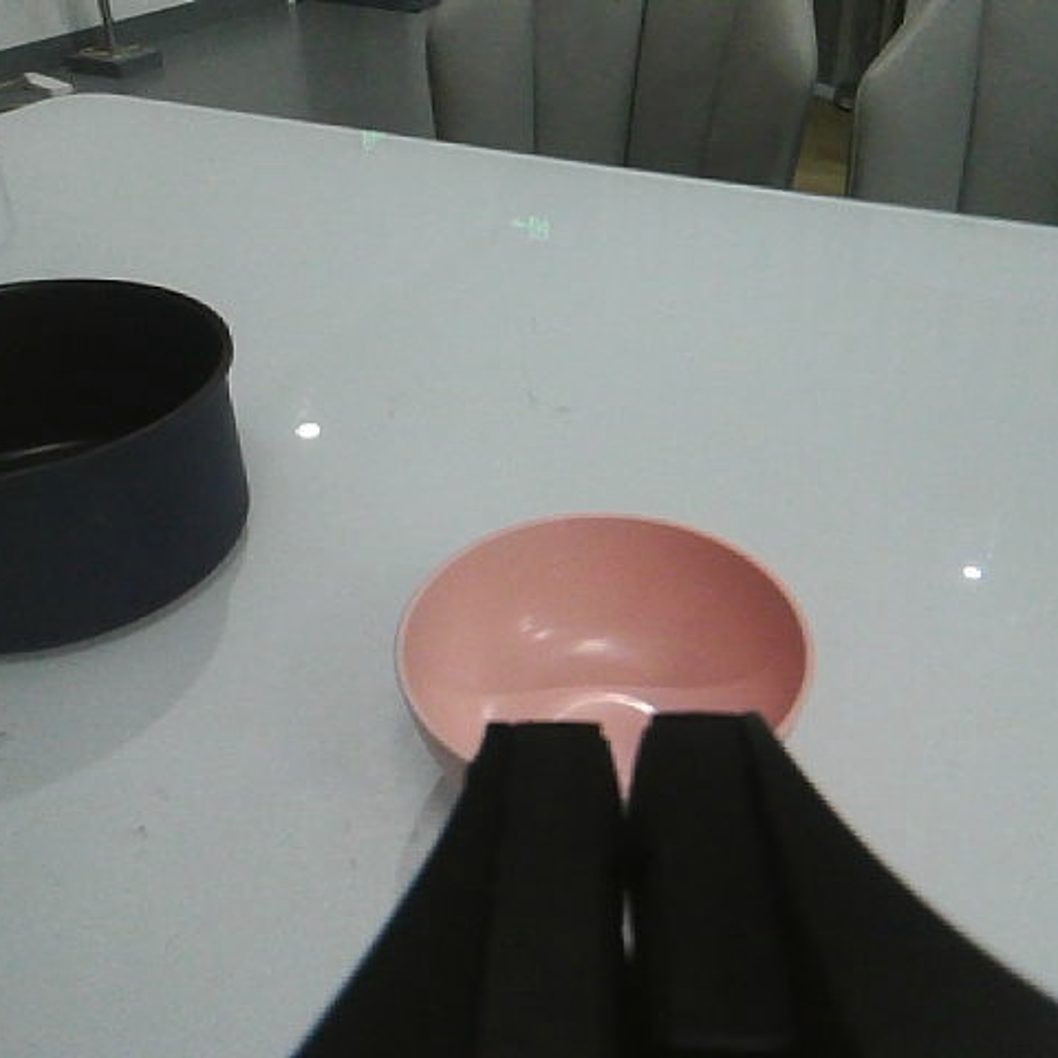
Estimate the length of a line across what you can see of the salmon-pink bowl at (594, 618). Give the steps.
True size ~ 13.3 cm
Edge pixels: (400, 632), (811, 669)
Size in pixels = sqrt((811 - 400)**2 + (669 - 632)**2) = 413 px
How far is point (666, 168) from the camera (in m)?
1.28
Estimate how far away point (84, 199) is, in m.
0.83
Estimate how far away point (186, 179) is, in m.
0.86
